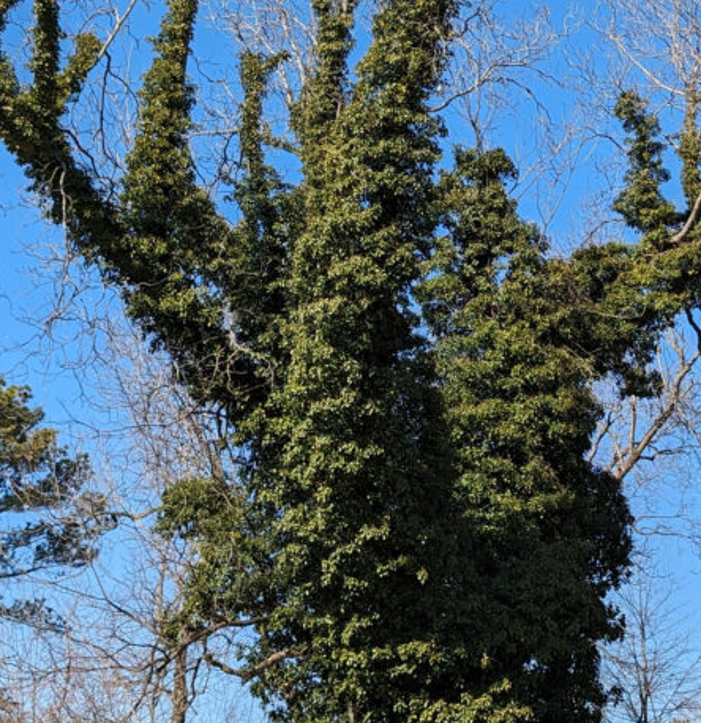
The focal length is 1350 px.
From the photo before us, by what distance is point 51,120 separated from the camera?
12599 mm

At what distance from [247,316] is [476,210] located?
4706 millimetres

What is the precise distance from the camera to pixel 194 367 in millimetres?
14270

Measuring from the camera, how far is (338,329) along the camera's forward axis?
12.6 m

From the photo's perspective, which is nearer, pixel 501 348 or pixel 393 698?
pixel 393 698

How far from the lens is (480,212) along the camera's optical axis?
17.7 meters

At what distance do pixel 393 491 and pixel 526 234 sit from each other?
558 centimetres

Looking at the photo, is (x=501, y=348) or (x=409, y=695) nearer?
(x=409, y=695)

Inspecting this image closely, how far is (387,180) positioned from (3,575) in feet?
94.5

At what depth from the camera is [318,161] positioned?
14070mm

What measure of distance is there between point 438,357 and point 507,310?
1.12m

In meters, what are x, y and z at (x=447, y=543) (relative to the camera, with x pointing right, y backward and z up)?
(0.96, -13.71, -1.80)

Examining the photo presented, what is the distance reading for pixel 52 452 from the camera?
3436 centimetres

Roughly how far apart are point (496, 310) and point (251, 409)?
414 cm

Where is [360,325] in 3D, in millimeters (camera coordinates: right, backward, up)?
(95, -12760, 344)

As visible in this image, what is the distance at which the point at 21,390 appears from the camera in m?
40.0

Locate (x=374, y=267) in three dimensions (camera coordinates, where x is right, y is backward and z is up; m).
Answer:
(0.23, -12.80, 0.90)

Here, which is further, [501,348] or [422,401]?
[501,348]

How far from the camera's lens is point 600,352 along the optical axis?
1693 centimetres

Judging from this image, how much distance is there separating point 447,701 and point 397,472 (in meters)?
2.51

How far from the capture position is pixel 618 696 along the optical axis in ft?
61.5
